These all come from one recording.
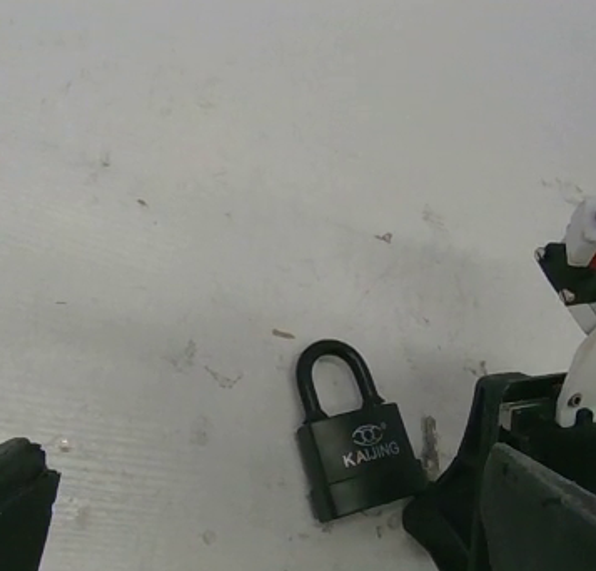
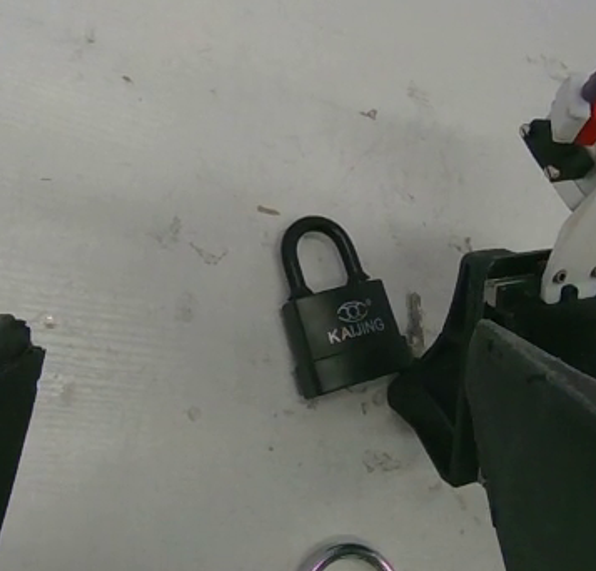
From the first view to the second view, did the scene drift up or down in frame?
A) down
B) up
B) up
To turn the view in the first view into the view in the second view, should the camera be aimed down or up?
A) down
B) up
A) down
